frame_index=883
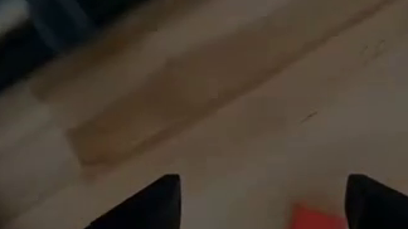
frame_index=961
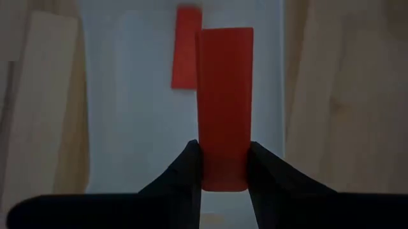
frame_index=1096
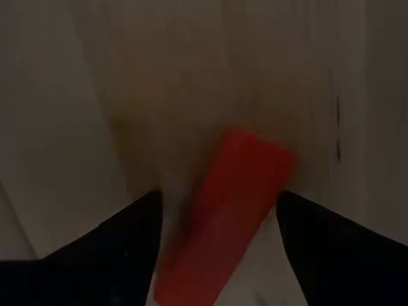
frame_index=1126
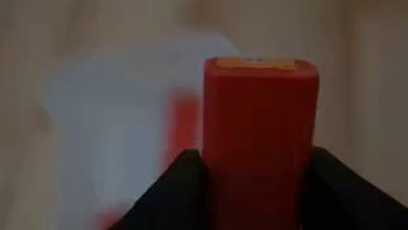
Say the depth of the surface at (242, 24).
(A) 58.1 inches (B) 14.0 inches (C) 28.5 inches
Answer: B
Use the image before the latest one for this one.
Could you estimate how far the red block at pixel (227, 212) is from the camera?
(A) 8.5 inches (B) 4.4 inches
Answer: B
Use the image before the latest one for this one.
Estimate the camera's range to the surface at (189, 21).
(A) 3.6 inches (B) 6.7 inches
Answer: A
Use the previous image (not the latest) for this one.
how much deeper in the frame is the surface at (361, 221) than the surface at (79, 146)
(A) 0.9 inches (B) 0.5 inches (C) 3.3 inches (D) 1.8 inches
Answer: A
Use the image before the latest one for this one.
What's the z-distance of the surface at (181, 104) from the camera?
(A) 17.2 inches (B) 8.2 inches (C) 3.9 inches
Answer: C
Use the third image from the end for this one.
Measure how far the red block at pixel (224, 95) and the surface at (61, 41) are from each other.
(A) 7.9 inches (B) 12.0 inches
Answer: A
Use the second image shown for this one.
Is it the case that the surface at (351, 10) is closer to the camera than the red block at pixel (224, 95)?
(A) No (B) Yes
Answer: A
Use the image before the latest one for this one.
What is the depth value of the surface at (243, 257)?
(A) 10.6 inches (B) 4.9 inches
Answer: B
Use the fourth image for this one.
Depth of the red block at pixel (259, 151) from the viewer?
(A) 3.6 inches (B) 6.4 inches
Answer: A
